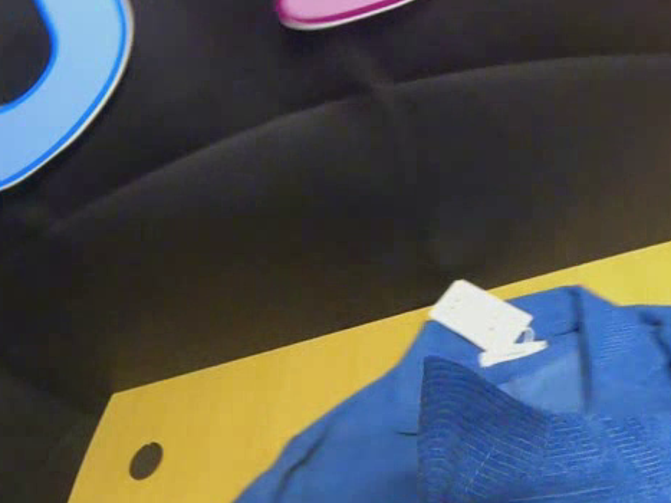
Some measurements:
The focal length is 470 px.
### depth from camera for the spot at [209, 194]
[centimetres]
I'd say 42.5 cm.

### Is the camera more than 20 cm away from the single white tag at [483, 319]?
yes

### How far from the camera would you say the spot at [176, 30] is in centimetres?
The depth is 32.8 cm.

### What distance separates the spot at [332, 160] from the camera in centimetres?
About 40.1 cm from the camera.

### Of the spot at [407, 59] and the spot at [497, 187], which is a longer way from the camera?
The spot at [497, 187] is farther.

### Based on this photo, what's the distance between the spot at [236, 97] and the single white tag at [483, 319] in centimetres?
32.1 cm or so.

